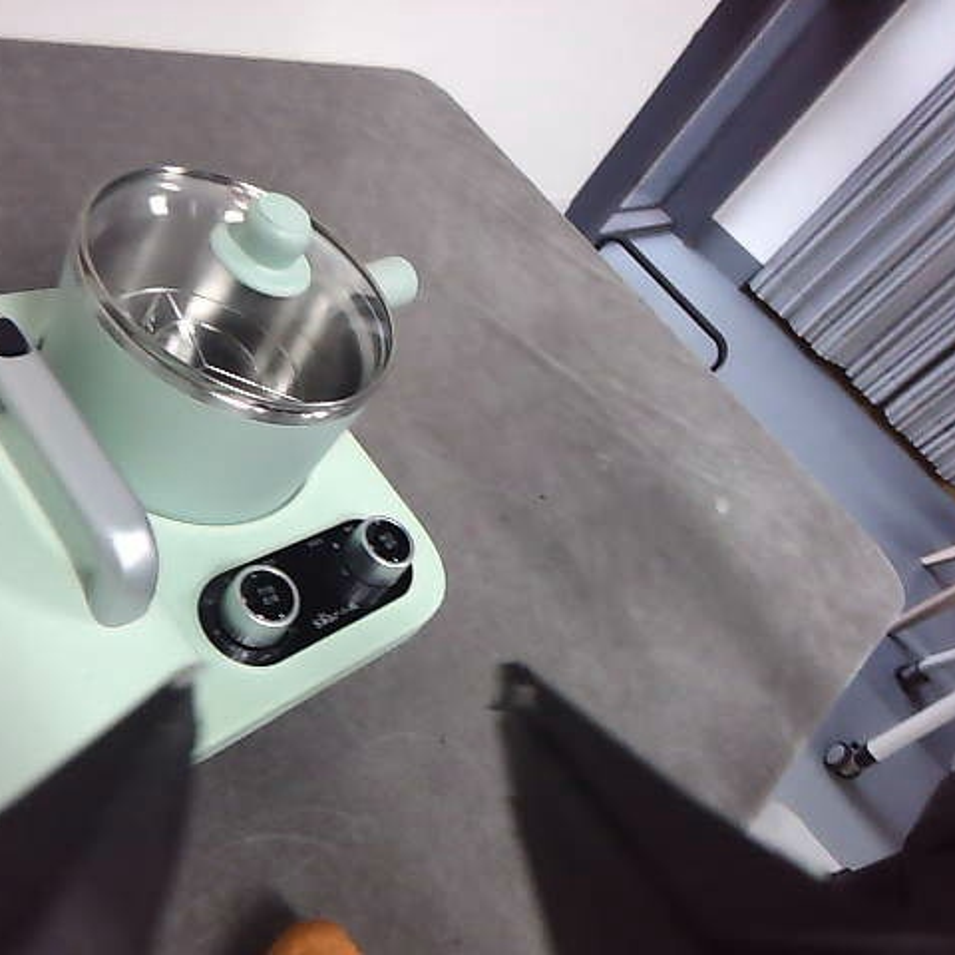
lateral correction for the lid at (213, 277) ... left
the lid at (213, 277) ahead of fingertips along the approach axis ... 313 mm
